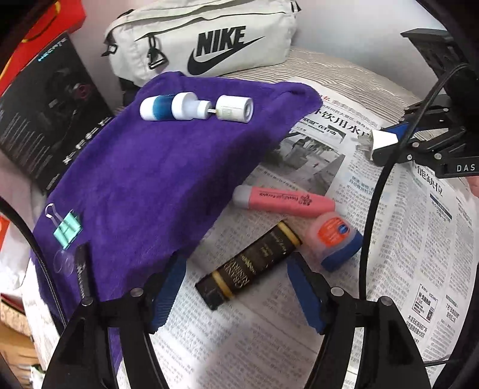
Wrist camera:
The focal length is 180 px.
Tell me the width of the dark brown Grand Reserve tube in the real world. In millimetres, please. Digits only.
20
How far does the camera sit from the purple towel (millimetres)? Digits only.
165
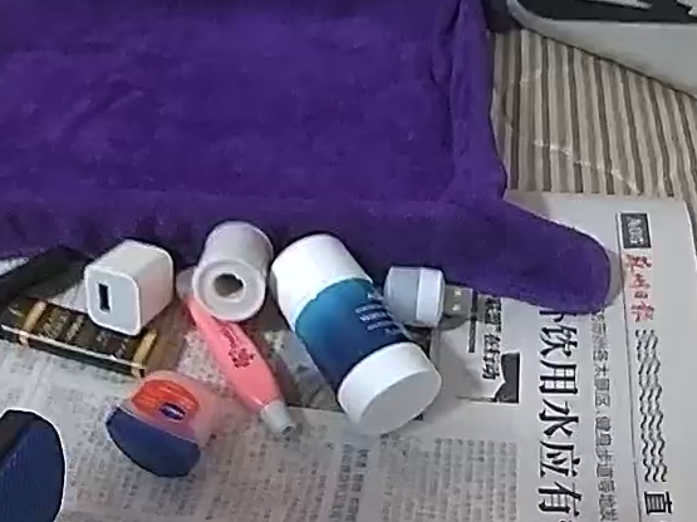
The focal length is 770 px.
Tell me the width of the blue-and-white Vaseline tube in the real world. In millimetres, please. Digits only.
33
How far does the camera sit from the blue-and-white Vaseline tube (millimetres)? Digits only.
260
